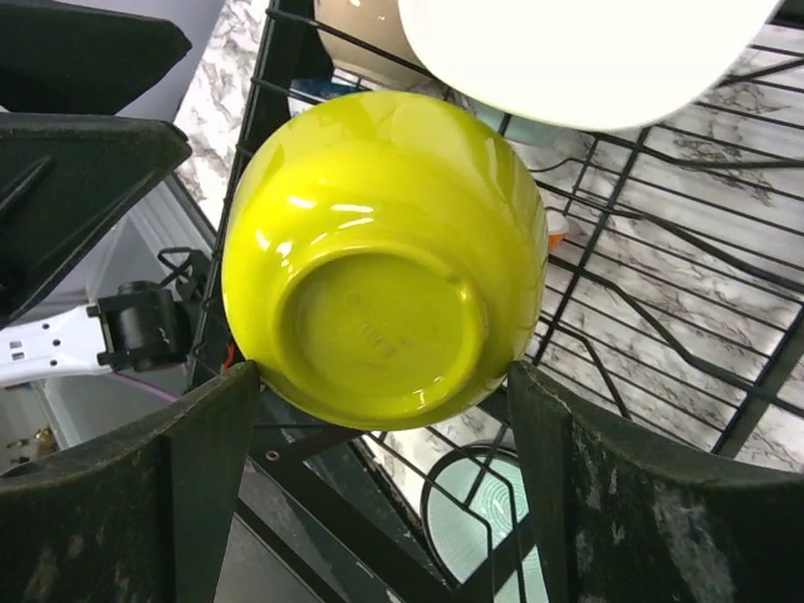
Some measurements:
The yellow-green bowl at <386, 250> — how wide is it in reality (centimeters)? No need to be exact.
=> I'd say 9 centimeters.
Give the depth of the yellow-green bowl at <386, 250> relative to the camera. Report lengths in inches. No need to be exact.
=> The yellow-green bowl at <386, 250> sits about 4 inches away.
